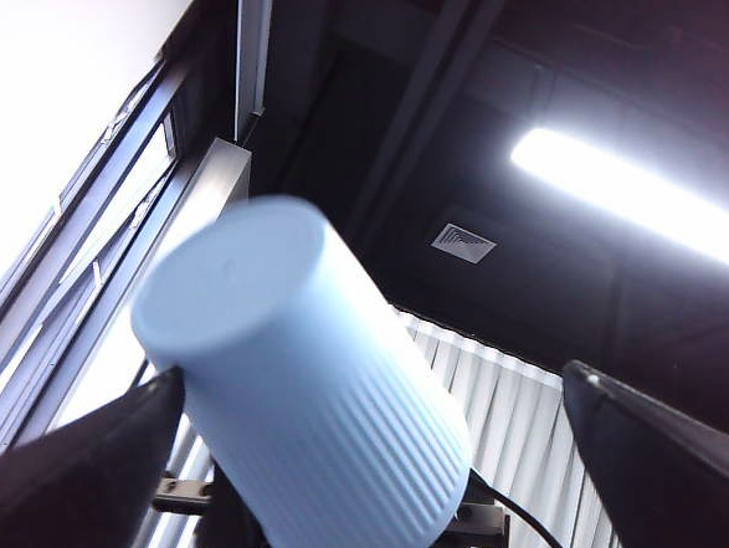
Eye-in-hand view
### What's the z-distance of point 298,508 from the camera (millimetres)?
I'd say 145 mm.

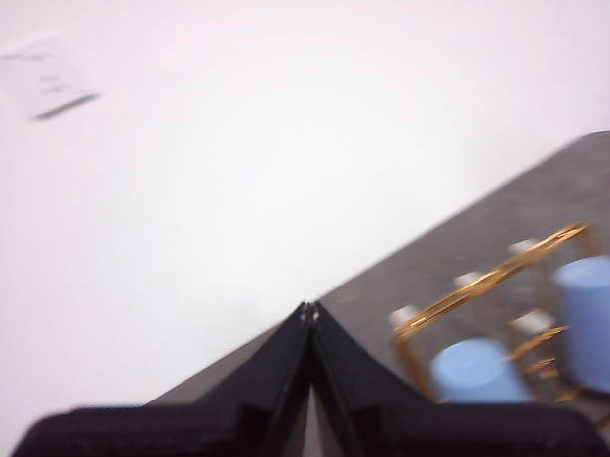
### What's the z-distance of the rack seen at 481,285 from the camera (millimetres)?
I'd say 419 mm.

